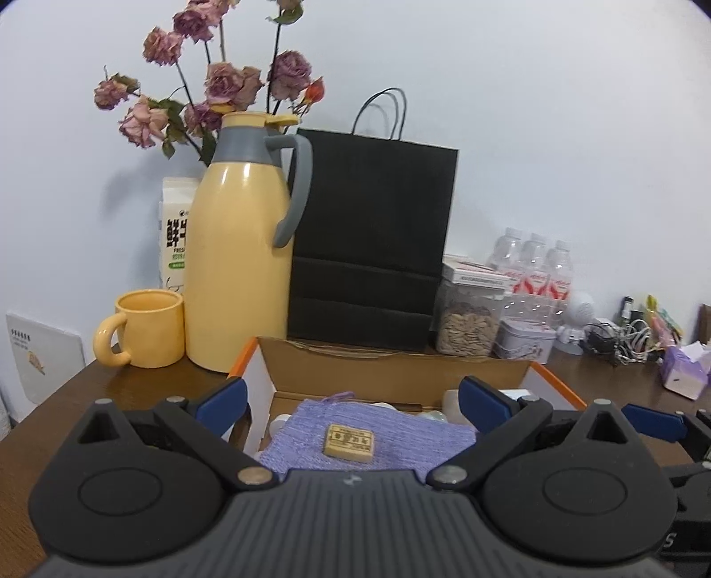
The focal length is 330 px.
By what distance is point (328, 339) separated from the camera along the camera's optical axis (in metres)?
0.53

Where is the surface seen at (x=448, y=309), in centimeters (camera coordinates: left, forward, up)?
(-15.1, 51.9, -1.9)

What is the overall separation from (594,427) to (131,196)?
778mm

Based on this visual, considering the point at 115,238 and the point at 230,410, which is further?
the point at 115,238

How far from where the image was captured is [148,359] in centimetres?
35.0

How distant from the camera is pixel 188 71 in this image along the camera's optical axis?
1.636 ft

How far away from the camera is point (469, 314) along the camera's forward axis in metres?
0.51

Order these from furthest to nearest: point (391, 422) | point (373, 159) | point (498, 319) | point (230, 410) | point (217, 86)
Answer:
point (498, 319)
point (373, 159)
point (217, 86)
point (391, 422)
point (230, 410)

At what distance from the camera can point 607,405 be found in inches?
2.98

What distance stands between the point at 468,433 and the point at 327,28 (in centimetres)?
69.4

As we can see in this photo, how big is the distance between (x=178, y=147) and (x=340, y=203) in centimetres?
36.9

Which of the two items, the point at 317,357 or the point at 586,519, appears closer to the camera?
the point at 586,519

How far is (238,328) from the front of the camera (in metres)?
0.37

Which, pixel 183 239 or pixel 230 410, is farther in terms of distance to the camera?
pixel 183 239

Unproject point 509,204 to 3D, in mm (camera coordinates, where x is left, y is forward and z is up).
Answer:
(-310, 592, 184)

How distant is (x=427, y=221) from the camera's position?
48.6 cm

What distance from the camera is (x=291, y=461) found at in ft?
0.61

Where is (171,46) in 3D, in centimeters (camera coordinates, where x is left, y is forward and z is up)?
(27.2, 33.1, 37.4)

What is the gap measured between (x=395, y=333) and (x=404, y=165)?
26.3cm

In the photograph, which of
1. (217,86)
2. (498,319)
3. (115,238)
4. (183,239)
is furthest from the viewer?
(115,238)

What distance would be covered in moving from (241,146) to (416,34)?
17.78 inches

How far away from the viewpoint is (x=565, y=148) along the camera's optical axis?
1.822 ft

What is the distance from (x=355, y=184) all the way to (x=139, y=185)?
46.4cm
